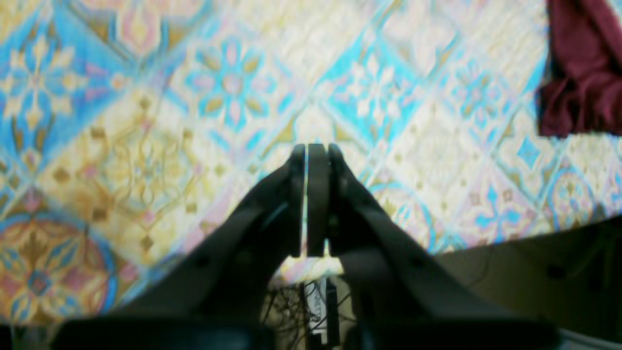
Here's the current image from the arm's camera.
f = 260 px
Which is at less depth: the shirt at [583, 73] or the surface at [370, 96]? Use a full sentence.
Of the two, the shirt at [583, 73] and the surface at [370, 96], the one nearest the camera is the surface at [370, 96].
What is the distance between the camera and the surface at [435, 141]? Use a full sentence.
The camera is separated from the surface at [435, 141] by 25 cm.
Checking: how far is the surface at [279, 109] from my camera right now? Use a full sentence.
In camera coordinates, the surface at [279, 109] has a depth of 21 cm.
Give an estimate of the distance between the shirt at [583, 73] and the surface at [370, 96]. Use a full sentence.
The shirt at [583, 73] and the surface at [370, 96] are 28 cm apart.
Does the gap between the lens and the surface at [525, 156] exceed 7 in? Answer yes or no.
yes
